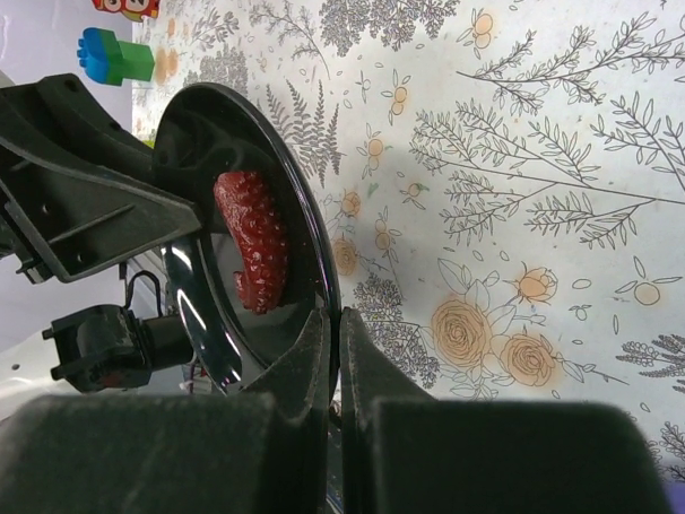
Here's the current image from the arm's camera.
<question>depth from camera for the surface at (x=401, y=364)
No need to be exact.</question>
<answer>29cm</answer>
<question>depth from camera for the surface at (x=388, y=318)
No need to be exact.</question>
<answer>30cm</answer>
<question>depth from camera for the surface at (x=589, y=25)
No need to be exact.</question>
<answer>19cm</answer>
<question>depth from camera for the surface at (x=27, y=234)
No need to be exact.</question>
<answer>22cm</answer>
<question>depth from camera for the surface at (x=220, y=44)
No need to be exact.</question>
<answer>43cm</answer>
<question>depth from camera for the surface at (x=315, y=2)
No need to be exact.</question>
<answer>32cm</answer>
